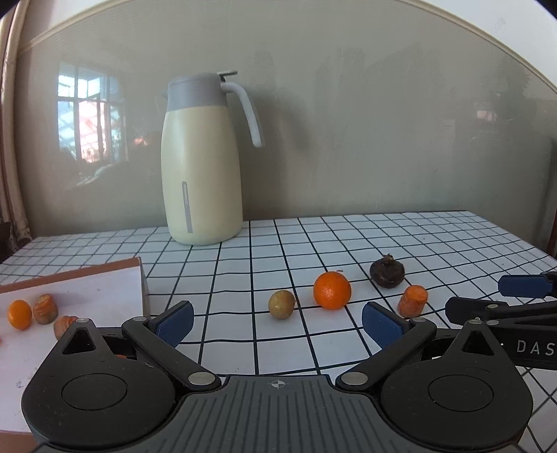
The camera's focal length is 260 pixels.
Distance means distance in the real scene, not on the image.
* **spatial distance the point at 61,220 to the point at 269,98:** 59.0 cm
* **depth of the point at 312,342:** 21.9 cm
* **closer one (the point at 61,220, the point at 106,301):** the point at 106,301
* **distance camera to the point at 467,240:** 40.4 cm
* **distance from camera to the point at 88,174:** 47.3 cm
* **depth at the point at 101,222:** 51.7 cm
* **the point at 269,98 observed depth:** 46.7 cm
